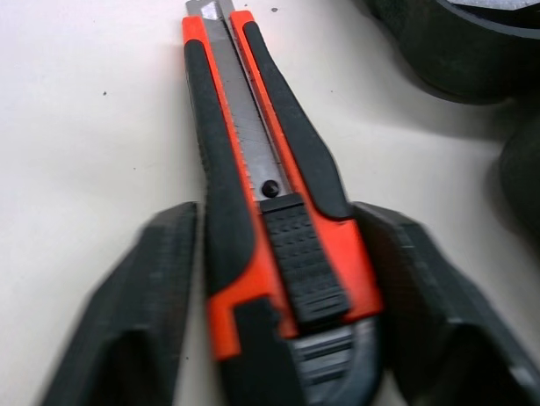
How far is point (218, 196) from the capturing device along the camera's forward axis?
8.6 cm

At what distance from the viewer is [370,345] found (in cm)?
7.2

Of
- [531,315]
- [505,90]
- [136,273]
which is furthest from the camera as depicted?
[505,90]

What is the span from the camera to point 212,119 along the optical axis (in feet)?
0.323

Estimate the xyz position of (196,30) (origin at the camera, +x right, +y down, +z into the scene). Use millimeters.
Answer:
(-27, -63, 125)

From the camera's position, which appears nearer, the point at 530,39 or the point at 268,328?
the point at 268,328

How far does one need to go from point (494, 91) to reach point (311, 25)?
0.260 feet

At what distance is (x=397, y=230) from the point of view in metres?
0.071

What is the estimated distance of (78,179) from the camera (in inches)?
4.45

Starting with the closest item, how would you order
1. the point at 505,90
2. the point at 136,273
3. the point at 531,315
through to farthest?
the point at 136,273, the point at 531,315, the point at 505,90

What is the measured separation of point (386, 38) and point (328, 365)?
13.4 centimetres

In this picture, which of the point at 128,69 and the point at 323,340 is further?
the point at 128,69

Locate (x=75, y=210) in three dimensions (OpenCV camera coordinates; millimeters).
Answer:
(-61, 2, 107)

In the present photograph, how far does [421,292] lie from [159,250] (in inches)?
1.98

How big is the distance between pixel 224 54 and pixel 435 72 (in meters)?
0.080

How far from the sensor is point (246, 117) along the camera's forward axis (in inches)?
4.01

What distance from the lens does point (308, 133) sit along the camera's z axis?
95mm

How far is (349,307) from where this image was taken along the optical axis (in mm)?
72

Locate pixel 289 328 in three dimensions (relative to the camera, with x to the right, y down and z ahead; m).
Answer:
(0.004, 0.026, 0.071)

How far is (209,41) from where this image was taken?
121 mm

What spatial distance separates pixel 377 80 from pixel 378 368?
104 millimetres

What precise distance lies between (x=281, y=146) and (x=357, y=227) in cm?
2.9
